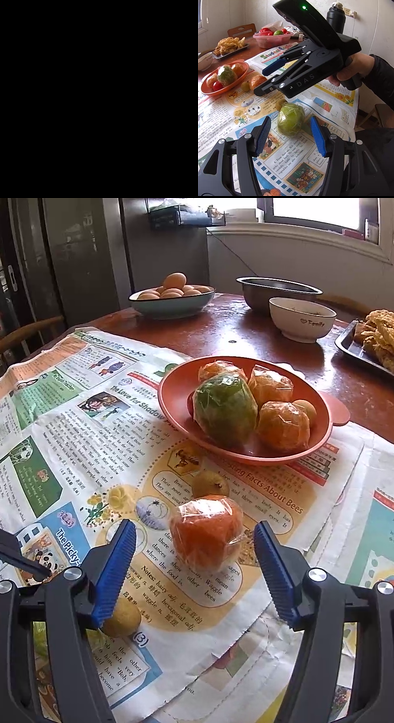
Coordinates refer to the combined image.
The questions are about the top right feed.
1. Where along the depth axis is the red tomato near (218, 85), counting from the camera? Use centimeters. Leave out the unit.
16.3
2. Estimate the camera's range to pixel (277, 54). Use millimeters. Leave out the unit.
331
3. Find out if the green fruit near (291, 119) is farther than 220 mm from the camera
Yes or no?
No
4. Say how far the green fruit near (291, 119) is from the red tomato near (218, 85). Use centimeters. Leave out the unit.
19.5
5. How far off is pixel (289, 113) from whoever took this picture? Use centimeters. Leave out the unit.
11.8
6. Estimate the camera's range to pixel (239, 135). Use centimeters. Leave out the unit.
12.2
